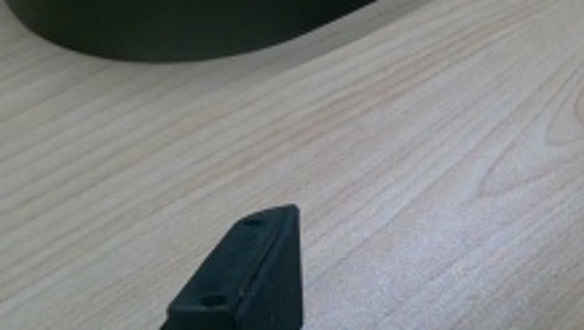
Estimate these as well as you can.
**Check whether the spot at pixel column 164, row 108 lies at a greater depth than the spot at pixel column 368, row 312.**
Yes.

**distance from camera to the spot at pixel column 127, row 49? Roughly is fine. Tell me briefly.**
About 21 cm from the camera.

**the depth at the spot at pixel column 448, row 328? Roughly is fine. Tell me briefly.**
I'd say 13 cm.

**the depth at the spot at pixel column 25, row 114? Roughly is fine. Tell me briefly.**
20 cm or so.

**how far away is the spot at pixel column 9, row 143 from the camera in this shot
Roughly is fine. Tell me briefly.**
About 19 cm.

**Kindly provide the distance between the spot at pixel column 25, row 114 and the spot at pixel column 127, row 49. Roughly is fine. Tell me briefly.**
I get 4 cm.

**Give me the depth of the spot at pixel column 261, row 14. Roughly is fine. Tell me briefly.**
It's 20 cm away.

